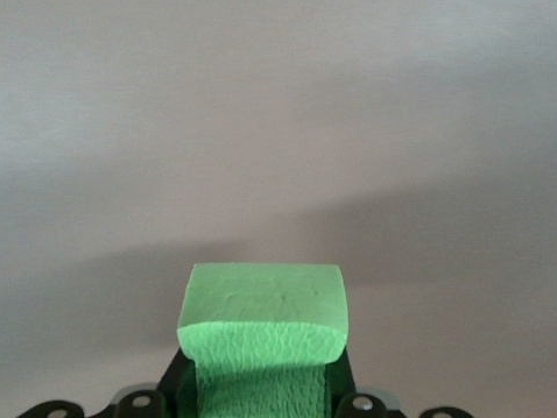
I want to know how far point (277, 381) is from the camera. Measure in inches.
about 6.1 inches
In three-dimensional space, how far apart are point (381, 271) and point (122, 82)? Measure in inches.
about 8.2 inches
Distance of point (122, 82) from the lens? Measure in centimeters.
about 27.1 centimeters
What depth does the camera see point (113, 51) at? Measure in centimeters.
about 26.7 centimeters
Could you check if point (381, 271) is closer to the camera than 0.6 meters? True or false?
true
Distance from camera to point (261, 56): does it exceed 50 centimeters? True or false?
false
